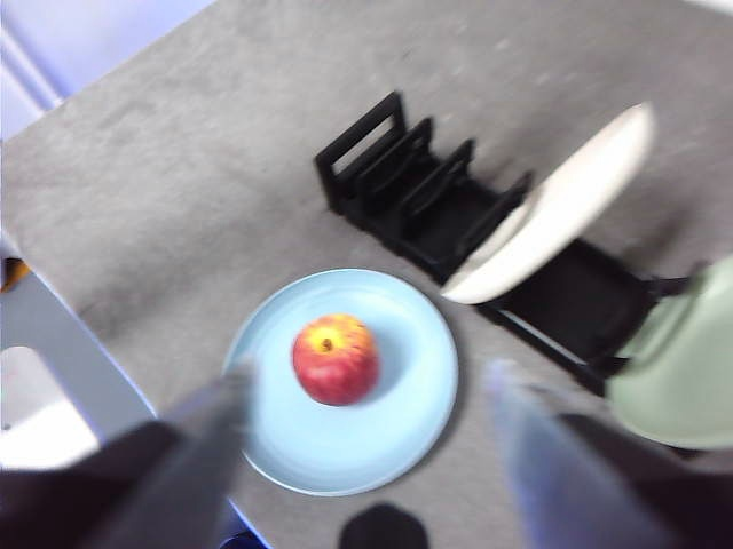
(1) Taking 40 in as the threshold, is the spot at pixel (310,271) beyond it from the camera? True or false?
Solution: false
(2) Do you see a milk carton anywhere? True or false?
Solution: false
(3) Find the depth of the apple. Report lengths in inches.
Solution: 15.5 in
